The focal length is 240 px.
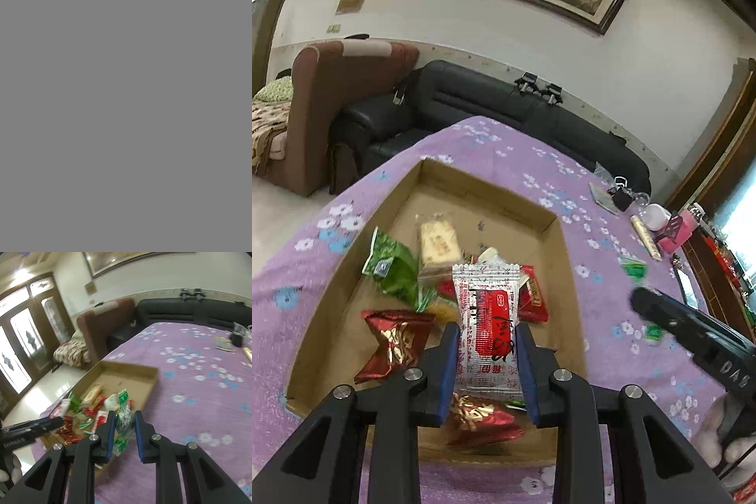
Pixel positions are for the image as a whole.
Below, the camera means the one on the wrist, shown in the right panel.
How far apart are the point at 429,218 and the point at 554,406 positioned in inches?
9.30

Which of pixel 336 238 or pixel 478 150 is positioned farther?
pixel 478 150

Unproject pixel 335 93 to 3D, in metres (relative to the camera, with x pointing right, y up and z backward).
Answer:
(-0.796, 0.805, -0.750)

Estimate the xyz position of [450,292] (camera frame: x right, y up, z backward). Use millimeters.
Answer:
(-42, -33, -186)

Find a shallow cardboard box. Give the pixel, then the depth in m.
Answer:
(489,186), 0.303 m

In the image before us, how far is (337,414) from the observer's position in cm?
4.3

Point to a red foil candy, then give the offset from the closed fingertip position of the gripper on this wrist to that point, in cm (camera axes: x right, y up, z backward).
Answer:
[392, 340], offset (-5.7, -1.0, 0.3)

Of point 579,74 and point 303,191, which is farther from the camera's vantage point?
point 579,74

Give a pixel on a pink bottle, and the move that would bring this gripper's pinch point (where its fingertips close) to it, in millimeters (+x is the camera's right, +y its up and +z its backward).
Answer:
(680, 232), offset (522, 108, -423)

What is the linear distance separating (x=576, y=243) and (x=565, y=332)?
0.192 metres

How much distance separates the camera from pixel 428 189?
292 millimetres

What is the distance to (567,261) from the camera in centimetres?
26.7

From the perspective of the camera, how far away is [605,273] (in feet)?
1.169

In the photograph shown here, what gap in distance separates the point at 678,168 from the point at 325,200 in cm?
259.1

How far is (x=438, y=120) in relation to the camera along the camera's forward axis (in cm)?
126.1

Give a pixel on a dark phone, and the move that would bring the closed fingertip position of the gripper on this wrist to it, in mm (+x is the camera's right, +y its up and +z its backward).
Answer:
(683, 279), offset (500, -21, -382)

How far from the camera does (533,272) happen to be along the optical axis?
0.842ft

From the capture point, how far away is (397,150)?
100.1 cm

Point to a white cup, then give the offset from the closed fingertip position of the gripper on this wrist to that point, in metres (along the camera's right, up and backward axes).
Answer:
(656, 215), offset (0.473, 0.160, -0.482)

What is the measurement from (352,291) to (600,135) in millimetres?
1700

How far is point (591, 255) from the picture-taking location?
37.3 cm

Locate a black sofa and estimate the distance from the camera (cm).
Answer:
(489, 105), 127.5 cm

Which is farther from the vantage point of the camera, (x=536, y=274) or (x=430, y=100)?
(x=430, y=100)
